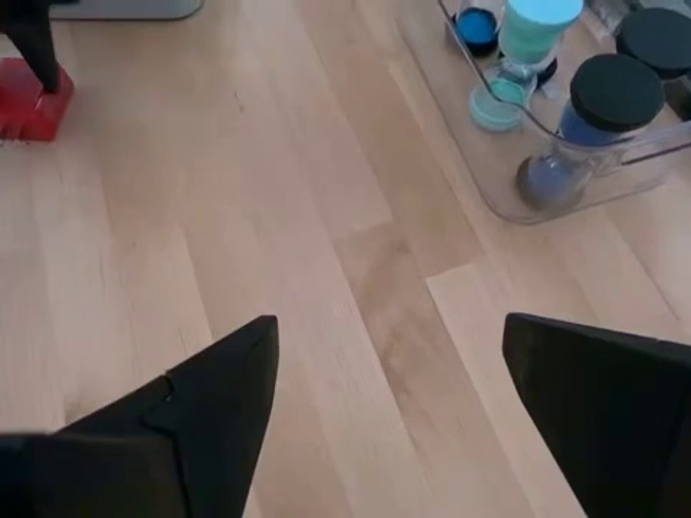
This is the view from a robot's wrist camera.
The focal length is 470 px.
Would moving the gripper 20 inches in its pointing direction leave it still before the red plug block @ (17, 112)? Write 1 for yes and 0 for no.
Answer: 0
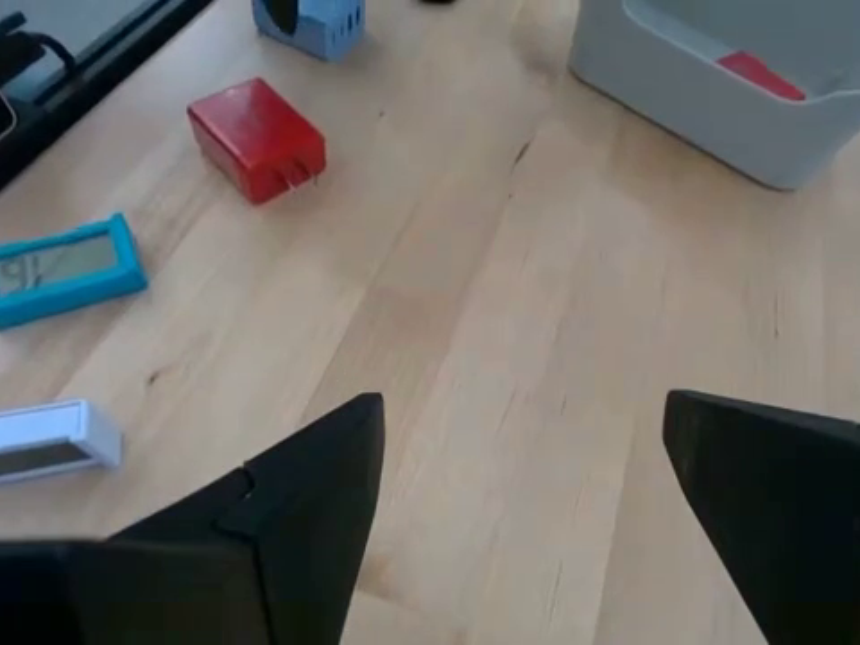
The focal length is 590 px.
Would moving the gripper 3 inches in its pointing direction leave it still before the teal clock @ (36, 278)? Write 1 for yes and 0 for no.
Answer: 1
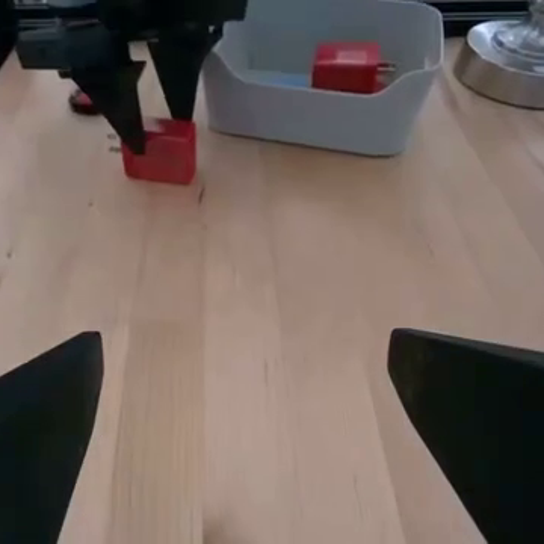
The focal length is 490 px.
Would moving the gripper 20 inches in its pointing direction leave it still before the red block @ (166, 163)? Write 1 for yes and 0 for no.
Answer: 0
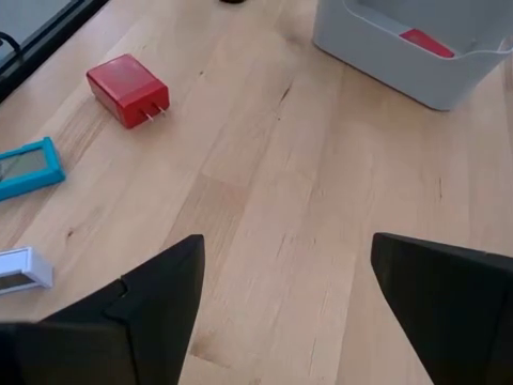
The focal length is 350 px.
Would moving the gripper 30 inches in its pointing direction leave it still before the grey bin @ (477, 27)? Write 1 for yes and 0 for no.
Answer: 0
